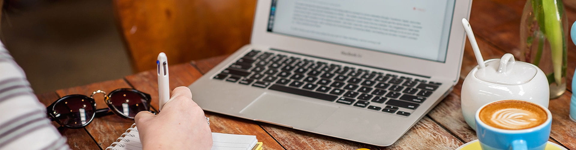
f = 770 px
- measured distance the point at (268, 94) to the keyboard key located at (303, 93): 5 cm.
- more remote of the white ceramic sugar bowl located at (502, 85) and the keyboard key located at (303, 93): The keyboard key.
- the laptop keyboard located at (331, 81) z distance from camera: 100 cm.
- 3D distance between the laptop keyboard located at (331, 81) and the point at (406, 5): 14 cm.
